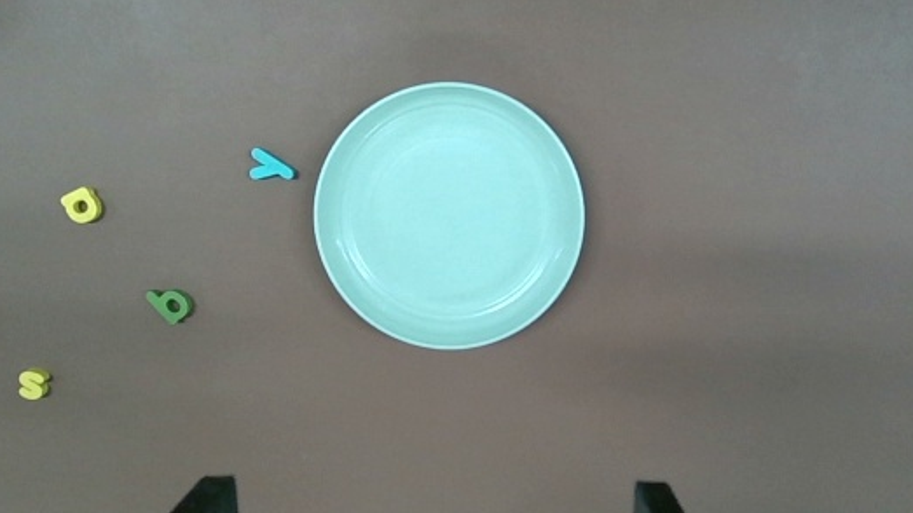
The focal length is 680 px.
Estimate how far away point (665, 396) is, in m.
0.549
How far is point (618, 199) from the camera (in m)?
0.517
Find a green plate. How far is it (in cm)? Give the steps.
Position in the image: (449, 215)
Endpoints: (313, 216), (585, 216)
Size in pixels = 585 - 313 = 272 px
True size ≈ 20.0 cm
Distance from the camera = focal length · true size / size in pixels = 680 · 20.0 / 272 = 50.0 cm
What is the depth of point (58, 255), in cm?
53.3
